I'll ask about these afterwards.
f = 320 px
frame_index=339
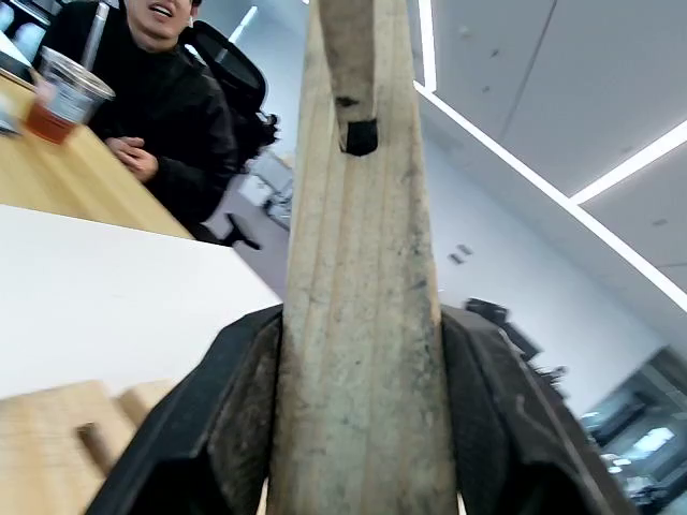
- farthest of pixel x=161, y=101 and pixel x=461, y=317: Pixel x=161, y=101.
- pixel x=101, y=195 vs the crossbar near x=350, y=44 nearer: The crossbar near x=350, y=44.
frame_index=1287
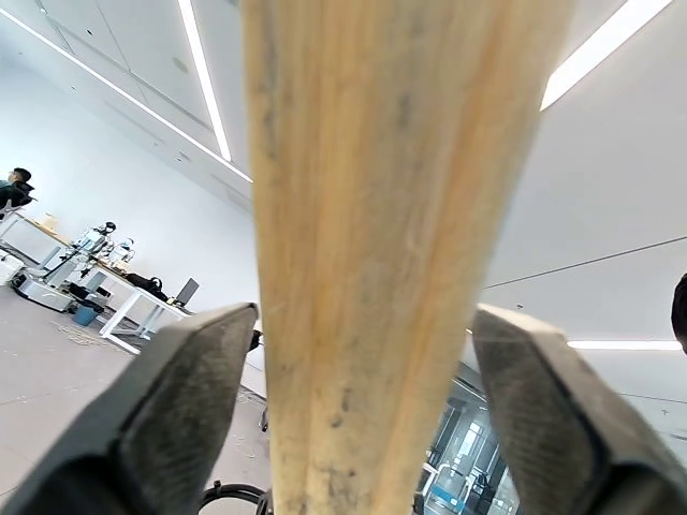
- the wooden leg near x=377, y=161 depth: 4.8 cm.
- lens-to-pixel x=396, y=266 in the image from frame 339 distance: 8.6 cm.
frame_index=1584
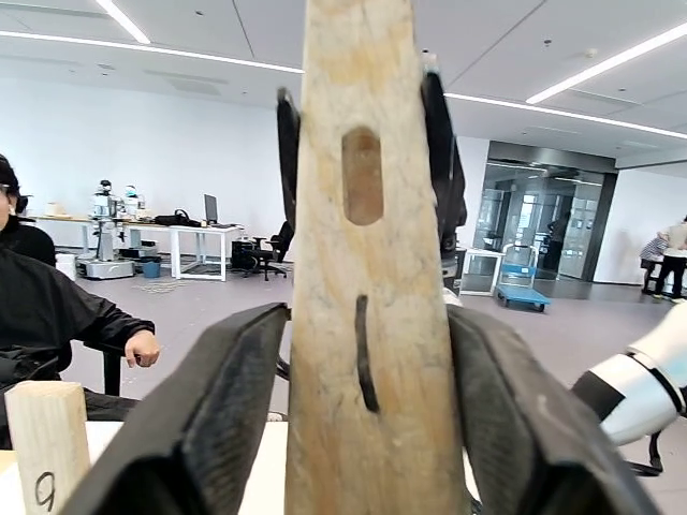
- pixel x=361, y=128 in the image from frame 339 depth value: 9.5 cm.
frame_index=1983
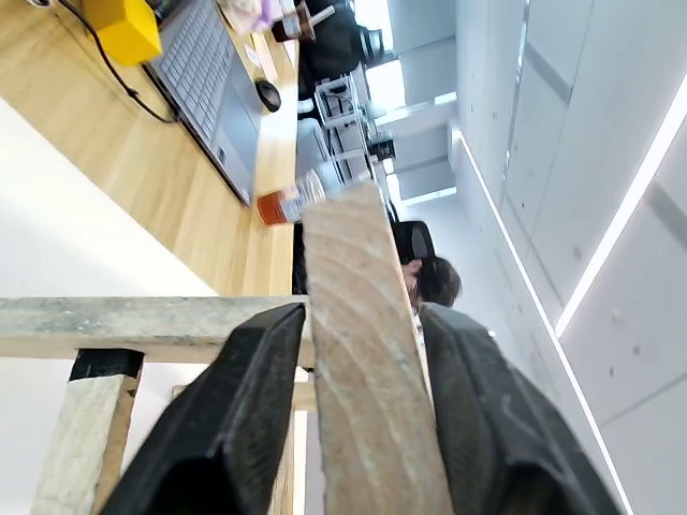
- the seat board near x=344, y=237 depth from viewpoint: 11.5 cm.
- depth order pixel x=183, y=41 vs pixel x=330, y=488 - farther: Pixel x=183, y=41.
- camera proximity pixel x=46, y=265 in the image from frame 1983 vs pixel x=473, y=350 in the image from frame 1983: Pixel x=473, y=350 in the image from frame 1983.
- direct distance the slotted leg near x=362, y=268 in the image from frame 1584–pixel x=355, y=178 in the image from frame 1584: 2.8 cm.
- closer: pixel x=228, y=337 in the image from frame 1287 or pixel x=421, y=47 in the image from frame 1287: Pixel x=421, y=47 in the image from frame 1287.
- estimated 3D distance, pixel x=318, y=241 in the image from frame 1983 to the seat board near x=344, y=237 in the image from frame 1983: 0.9 cm.
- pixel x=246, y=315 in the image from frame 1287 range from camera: 9.2 cm.
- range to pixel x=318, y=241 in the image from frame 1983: 11.5 cm.
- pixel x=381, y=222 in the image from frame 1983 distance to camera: 11.7 cm.
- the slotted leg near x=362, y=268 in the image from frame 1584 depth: 8.3 cm.
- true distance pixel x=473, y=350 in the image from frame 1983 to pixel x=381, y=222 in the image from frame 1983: 6.2 cm.
